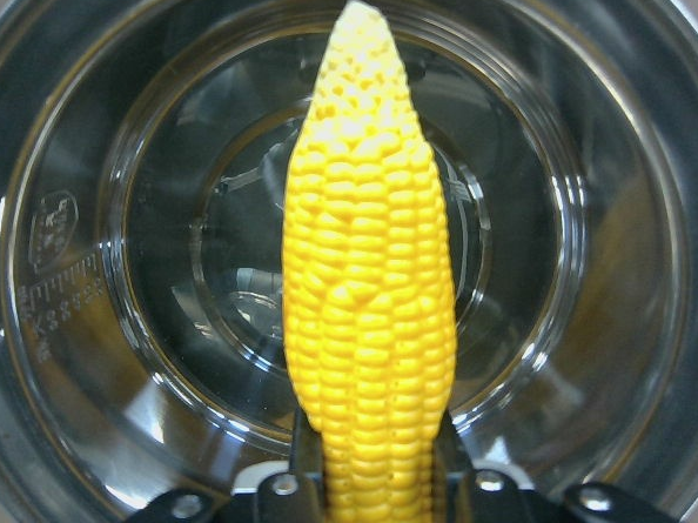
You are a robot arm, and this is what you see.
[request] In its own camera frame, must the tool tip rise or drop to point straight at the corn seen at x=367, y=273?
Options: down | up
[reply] up
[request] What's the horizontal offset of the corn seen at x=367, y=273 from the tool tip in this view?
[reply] 0.3 centimeters left
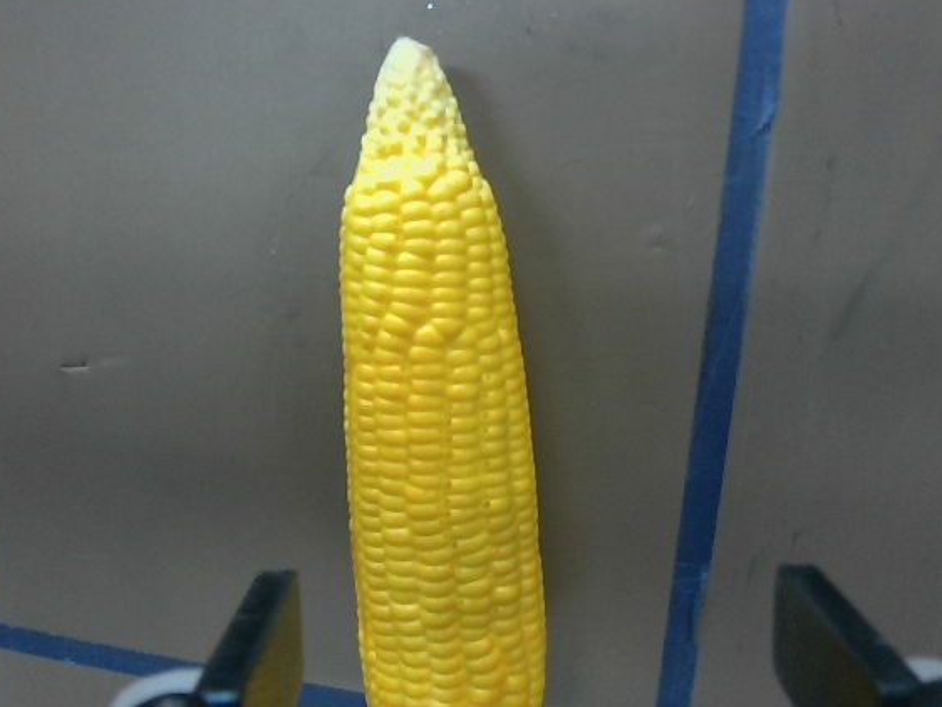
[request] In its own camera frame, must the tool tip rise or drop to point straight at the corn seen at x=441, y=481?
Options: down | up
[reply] up
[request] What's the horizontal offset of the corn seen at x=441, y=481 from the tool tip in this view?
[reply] 1.9 centimeters left
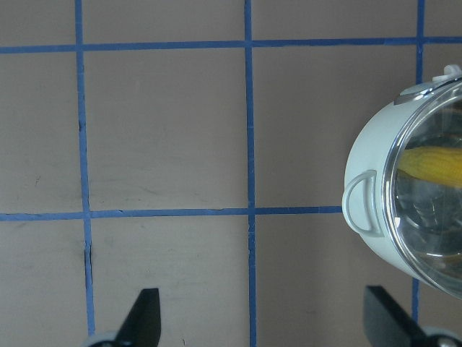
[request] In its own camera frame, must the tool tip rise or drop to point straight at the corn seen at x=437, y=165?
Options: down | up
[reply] up
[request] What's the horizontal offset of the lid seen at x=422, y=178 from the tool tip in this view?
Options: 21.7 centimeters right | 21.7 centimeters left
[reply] 21.7 centimeters right
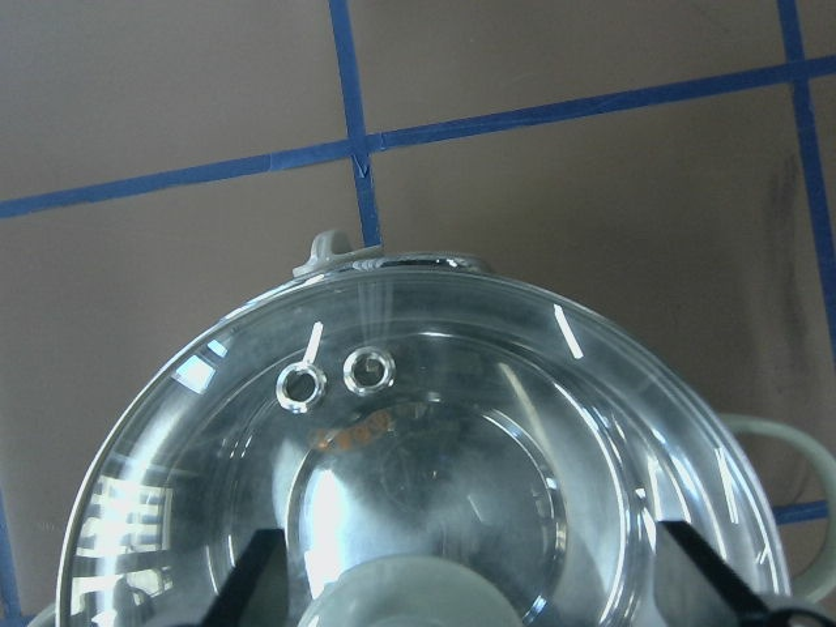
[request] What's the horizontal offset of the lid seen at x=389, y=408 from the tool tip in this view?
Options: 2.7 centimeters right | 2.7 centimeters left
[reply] 2.7 centimeters left
